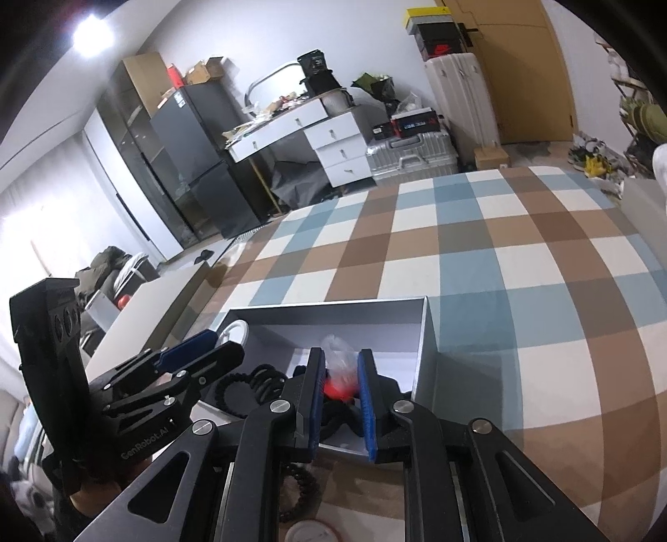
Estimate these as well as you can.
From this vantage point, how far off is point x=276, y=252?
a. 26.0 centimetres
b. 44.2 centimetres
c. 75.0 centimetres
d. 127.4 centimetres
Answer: b
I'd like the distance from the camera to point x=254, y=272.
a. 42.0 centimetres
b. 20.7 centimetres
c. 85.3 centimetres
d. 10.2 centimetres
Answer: a
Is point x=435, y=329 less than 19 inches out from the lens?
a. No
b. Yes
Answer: b
